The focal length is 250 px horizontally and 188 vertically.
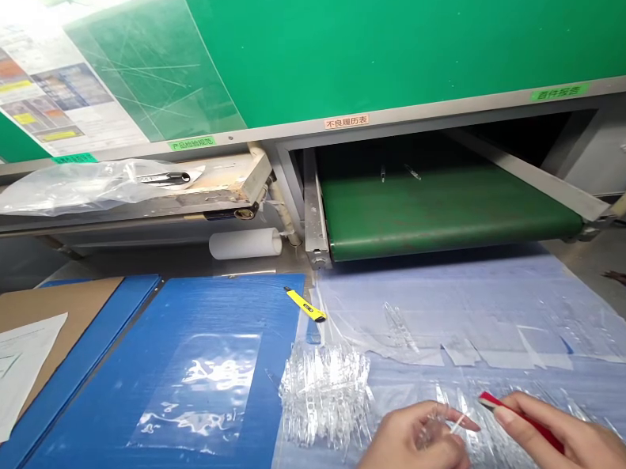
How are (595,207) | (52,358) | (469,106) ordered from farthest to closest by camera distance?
1. (52,358)
2. (595,207)
3. (469,106)

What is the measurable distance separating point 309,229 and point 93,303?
60.8 centimetres

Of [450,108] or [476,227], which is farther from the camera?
[476,227]

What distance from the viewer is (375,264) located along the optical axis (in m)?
0.56

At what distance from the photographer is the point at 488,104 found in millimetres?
357

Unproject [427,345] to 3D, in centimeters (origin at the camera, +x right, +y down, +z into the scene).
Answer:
(18.3, 23.7, 40.2)

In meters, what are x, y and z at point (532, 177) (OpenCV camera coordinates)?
(0.434, -0.150, 0.501)

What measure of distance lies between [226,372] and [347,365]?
8.34 inches

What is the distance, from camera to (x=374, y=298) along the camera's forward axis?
49.0cm

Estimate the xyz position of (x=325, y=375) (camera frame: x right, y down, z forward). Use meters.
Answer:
(0.017, 0.267, 0.352)

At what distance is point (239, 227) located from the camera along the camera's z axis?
68.7 cm

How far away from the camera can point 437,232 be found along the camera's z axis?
0.45 metres

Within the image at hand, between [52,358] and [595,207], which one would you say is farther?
[52,358]

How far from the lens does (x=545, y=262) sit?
1.700ft

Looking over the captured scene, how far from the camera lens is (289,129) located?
410 millimetres

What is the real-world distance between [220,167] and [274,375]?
0.50 meters

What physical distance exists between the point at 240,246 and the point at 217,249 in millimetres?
62

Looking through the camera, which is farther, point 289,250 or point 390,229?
point 289,250

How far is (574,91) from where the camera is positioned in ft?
1.14

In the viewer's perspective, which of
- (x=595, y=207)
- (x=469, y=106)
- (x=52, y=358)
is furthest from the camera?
(x=52, y=358)

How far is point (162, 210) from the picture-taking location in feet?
1.29

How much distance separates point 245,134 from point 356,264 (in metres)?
0.41

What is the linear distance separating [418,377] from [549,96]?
57.0 cm
